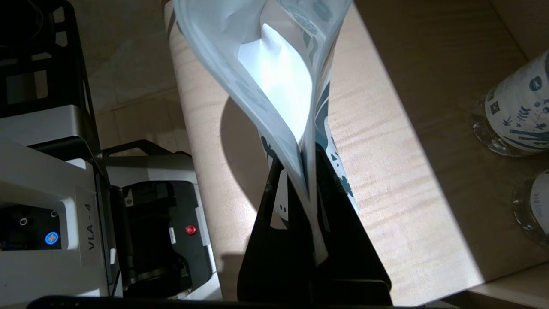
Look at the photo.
depth to the spot at pixel (443, 279) (cm)	22
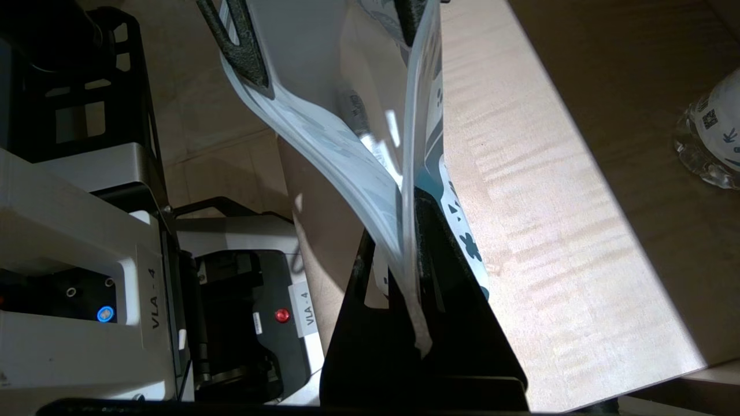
depth to the spot at pixel (315, 248) (cm)	25
